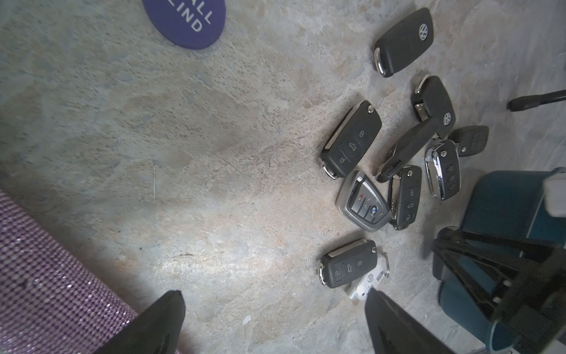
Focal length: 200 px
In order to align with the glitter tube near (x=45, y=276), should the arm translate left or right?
Left, judging by the image.
